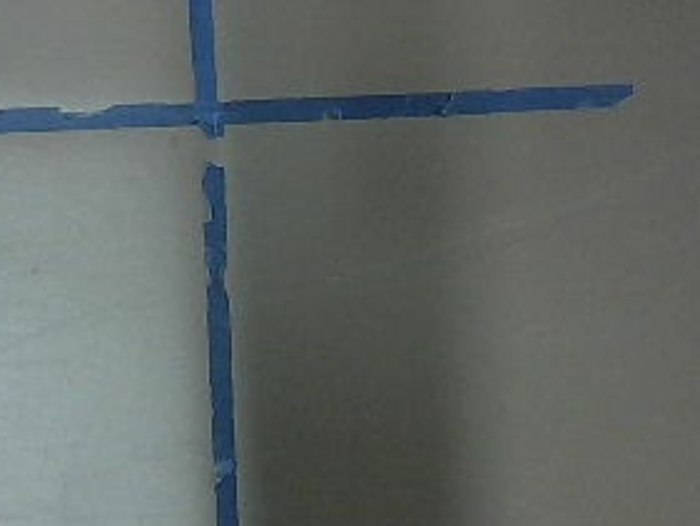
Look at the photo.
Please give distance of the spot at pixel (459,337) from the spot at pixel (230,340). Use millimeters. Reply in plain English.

Best guess: 102 millimeters.

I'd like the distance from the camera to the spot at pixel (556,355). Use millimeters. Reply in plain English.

Maybe 525 millimeters.

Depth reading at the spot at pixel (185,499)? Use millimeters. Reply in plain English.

I'd say 509 millimeters.

